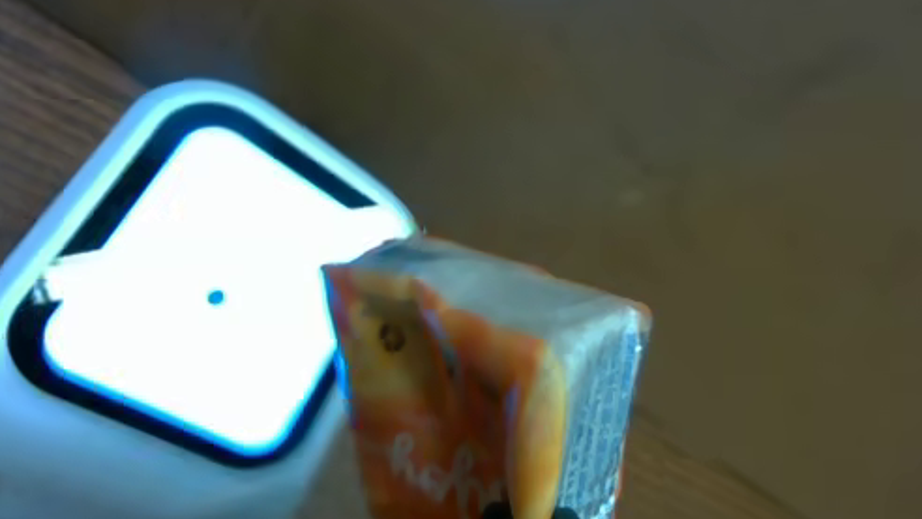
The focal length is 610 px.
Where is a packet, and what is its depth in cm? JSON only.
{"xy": [491, 360], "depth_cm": 9.3}
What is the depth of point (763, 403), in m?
0.340
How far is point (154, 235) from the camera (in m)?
0.147
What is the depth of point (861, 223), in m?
0.229
